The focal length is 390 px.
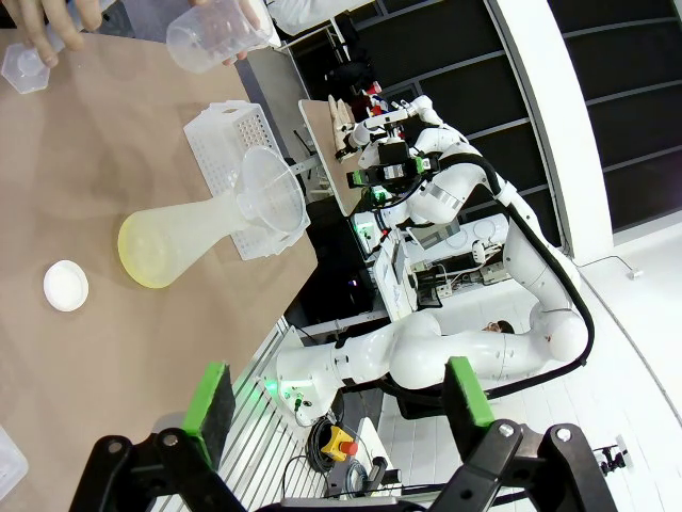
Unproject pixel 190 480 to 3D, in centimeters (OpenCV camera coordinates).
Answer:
(-3.8, 5.5, 8.1)

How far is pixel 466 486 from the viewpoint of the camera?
81 mm

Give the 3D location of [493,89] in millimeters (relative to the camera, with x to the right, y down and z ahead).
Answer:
(1886, -2121, 4136)

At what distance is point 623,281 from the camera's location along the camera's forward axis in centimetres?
355.7

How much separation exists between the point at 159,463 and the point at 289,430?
0.88 m

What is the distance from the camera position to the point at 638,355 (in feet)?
8.43

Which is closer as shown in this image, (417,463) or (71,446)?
(71,446)

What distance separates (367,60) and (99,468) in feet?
14.91

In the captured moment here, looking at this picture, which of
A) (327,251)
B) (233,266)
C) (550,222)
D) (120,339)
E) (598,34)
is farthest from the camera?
(550,222)

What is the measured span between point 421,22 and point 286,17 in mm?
2894

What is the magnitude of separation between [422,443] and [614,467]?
8.943ft

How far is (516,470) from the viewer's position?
0.09m

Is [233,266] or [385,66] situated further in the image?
[385,66]

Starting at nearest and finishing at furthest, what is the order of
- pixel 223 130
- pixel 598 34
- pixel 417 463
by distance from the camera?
pixel 223 130
pixel 417 463
pixel 598 34

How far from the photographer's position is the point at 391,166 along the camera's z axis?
2.052 feet

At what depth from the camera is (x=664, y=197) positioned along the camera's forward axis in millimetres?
3800

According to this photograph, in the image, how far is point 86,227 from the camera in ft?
1.25

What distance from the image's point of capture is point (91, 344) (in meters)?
0.35

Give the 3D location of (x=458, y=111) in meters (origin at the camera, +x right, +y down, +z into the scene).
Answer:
(1.469, -1.863, 4.363)

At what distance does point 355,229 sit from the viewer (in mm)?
1903

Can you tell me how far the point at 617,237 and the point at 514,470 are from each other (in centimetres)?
548.4

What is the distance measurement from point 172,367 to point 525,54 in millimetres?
4711

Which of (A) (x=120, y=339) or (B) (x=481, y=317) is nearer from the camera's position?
(A) (x=120, y=339)
